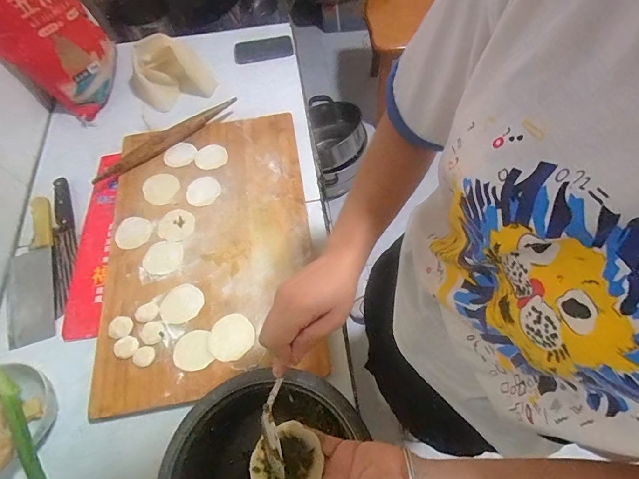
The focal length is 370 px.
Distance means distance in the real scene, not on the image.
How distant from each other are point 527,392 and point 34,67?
108.6 cm

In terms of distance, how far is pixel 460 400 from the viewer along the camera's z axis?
41.1 cm

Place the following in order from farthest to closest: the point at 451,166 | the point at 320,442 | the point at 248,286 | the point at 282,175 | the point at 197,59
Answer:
the point at 197,59, the point at 282,175, the point at 248,286, the point at 320,442, the point at 451,166

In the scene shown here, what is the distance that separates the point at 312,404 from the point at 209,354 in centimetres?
18.9

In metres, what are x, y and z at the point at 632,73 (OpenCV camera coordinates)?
(0.155, -0.082, 0.173)

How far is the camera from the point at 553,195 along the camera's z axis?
20.2cm

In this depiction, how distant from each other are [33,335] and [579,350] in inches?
31.53

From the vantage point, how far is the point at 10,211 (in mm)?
783

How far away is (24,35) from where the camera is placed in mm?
806

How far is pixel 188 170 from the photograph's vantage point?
0.794m

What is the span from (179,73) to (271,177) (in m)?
0.421

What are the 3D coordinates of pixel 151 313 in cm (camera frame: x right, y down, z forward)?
(-28.2, 12.6, 64.2)

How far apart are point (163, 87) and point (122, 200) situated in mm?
348

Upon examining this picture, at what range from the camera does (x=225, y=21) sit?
145.6 cm

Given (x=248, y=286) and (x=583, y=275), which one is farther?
(x=248, y=286)

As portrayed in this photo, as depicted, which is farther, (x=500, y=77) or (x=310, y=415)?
(x=310, y=415)

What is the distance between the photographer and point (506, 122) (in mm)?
233

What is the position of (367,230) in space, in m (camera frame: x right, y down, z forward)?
(0.051, -0.009, 0.381)

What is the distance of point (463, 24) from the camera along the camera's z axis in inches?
10.66

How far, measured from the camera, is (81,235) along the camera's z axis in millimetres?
791

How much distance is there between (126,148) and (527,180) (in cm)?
81.3

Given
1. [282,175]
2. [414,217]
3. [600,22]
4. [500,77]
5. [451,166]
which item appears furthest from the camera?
[282,175]

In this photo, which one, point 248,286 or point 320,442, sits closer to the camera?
point 320,442
